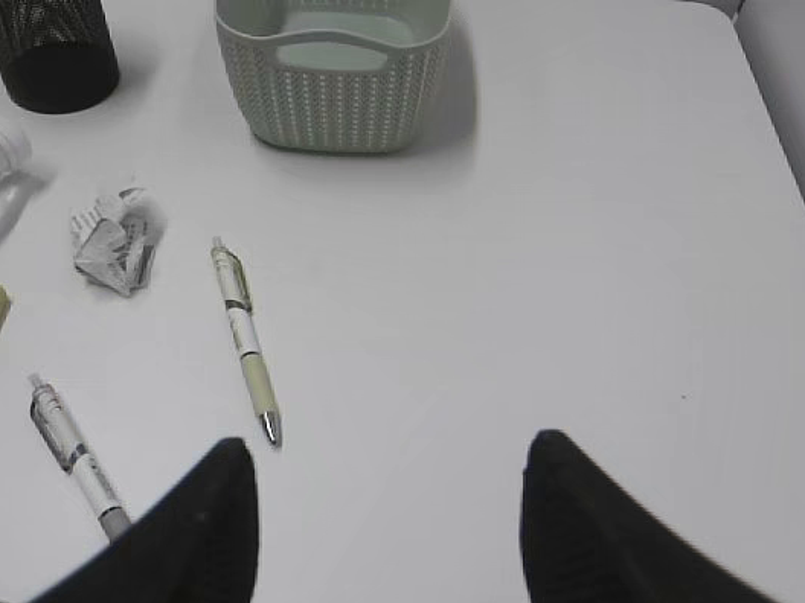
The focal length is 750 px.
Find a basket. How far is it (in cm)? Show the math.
Pixel: (331, 78)
Endpoints: (227, 77), (436, 77)
Span in pixels = 436 - 227 = 209 px
Real span ≈ 13.0 cm
Depth = focal length × real span / span in pixels = 750 × 13.0 / 209 = 46.7 cm
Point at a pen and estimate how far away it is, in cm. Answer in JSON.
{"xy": [244, 340], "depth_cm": 40.5}
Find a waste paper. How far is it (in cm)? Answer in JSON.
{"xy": [115, 245], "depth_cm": 43.9}
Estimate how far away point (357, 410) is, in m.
0.393
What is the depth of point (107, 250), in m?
0.438
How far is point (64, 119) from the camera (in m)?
0.517
